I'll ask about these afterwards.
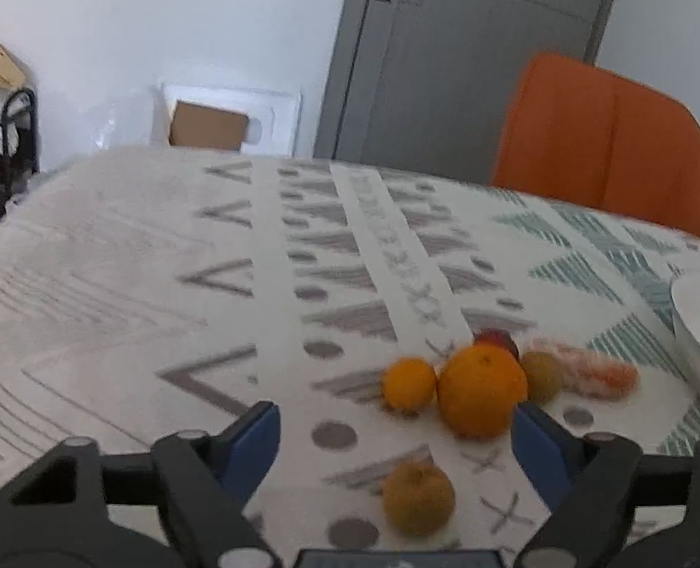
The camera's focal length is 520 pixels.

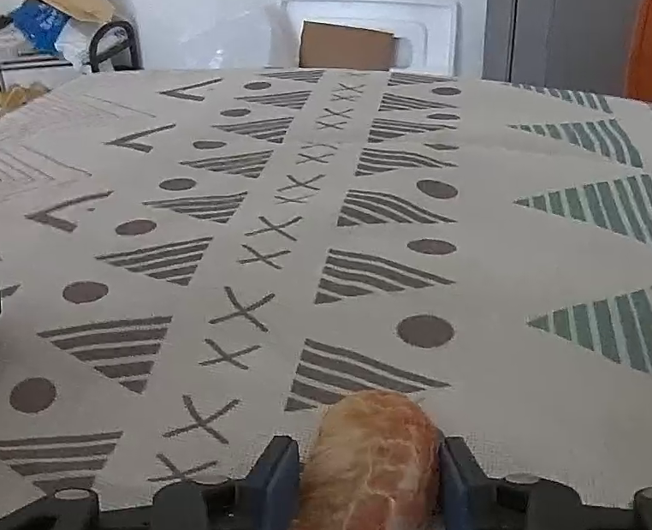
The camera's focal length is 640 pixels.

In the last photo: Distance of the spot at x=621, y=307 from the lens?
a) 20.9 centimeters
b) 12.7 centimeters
a
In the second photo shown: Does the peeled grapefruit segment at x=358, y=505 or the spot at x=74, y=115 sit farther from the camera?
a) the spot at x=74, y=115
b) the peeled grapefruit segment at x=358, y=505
a
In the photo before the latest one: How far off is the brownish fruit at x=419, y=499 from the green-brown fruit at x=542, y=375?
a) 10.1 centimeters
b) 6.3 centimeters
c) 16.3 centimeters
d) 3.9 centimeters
a
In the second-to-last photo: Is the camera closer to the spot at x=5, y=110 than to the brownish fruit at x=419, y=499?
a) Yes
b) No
b
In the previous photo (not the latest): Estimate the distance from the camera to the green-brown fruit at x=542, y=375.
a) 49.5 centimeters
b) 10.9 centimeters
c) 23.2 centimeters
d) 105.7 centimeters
c
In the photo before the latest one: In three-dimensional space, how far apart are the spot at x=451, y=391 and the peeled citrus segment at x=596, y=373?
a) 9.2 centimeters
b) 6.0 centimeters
a
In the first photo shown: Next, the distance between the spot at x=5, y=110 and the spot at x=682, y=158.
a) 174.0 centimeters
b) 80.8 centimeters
a
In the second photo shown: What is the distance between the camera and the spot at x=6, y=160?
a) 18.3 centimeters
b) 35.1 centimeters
b
